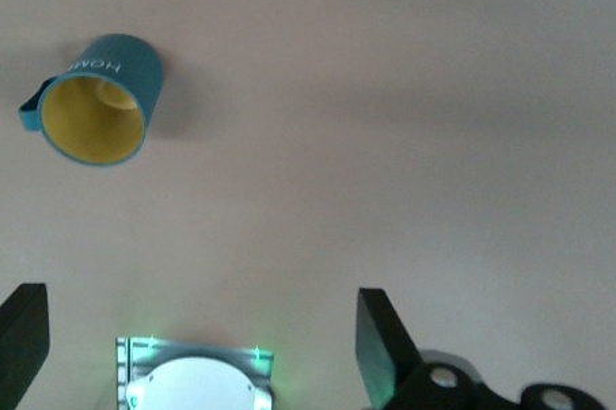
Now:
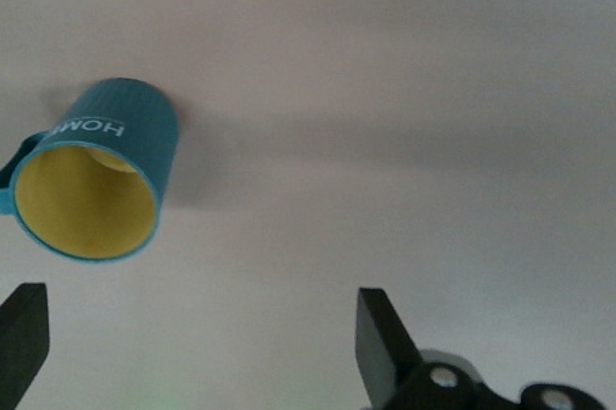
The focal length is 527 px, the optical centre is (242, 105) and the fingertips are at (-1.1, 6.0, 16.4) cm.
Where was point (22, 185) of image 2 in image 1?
[47, 107]
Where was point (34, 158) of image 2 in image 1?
[55, 86]
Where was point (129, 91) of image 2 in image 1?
[124, 42]
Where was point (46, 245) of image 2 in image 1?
[63, 153]
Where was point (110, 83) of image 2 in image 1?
[108, 36]
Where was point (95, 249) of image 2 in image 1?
[99, 156]
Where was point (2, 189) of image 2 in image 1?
[31, 111]
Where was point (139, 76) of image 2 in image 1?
[133, 33]
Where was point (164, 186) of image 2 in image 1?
[151, 111]
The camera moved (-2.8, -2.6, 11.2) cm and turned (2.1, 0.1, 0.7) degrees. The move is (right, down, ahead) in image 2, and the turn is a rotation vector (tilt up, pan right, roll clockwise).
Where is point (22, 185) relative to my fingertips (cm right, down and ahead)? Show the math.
In image 1: (47, 107)
Lens distortion: small
With the camera's turn undone = (47, 107) rotated by (-2.1, -0.1, -0.7) degrees = (46, 129)
Parallax in y = 129 - 185 = -56 px
Pixels from centre = 129 - 105 = 24 px
Depth = (focal length × move down - pixels from centre × move ahead) / parallax = (527 × (-2.6) - 24 × 11.2) / (-56) = (-1370.2 - 268.8) / (-56) = -1639 / (-56) = 29.3 cm
Right of the camera = (x - centre x) × depth / focal length = (22 - 242) × 29.3 / 527 = -12.2 cm
Down from the camera = (y - centre y) × depth / focal length = (185 - 105) × 29.3 / 527 = 4.4 cm
Offset = (right, down, depth) - fingertips = (-12.2, 4.4, 29.3) - (-1.1, 6.0, 16.4) = (-11.1, -1.6, 12.9) cm
Is that point where the fingertips would close? no
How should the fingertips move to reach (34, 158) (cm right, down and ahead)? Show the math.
In image 1: (55, 86)
Lens distortion: small
With the camera's turn undone = (55, 86) rotated by (-2.1, -0.1, -0.7) degrees = (54, 108)
Parallax in y = 108 - 158 = -50 px
Pixels from centre = 108 - 105 = 3 px
Depth = (focal length × move down - pixels from centre × move ahead) / parallax = (527 × (-2.6) - 3 × 11.2) / (-50) = (-1370.2 - 33.6) / (-50) = -1403.8 / (-50) = 28.1 cm
Right of the camera = (x - centre x) × depth / focal length = (34 - 242) × 28.1 / 527 = -11.1 cm
Down from the camera = (y - centre y) × depth / focal length = (158 - 105) × 28.1 / 527 = 2.8 cm
Offset = (right, down, depth) - fingertips = (-11.1, 2.8, 28.1) - (-1.1, 6.0, 16.4) = (-10.0, -3.2, 11.7) cm
Is that point where the fingertips would close? no
